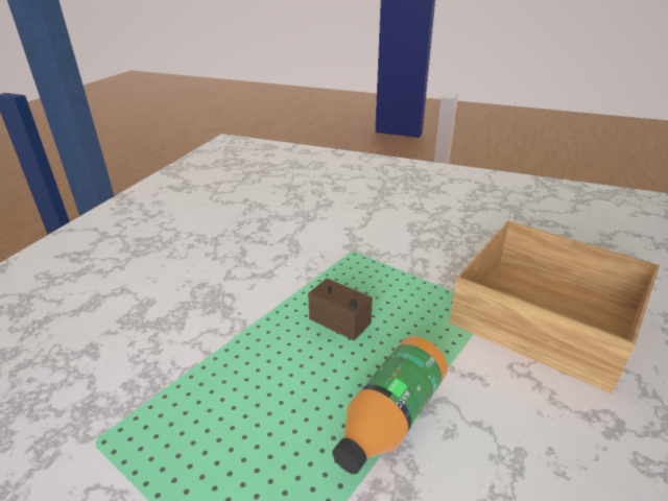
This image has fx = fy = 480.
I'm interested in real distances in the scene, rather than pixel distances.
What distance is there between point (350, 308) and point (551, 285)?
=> Approx. 318 millimeters.
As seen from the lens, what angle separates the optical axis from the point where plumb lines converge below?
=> Approx. 57°.
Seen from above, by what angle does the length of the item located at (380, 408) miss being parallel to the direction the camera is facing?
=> Approx. 36°.
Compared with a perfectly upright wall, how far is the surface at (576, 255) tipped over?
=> Approx. 0°.
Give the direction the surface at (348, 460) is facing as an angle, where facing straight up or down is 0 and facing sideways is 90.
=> Approx. 89°.
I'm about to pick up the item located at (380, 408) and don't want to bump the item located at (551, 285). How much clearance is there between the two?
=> Approx. 107 millimeters.
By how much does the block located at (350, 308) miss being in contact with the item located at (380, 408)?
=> Approx. 66 millimeters.
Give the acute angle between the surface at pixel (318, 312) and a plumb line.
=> Approx. 0°.
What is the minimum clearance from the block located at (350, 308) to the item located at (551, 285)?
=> Approx. 103 millimeters.
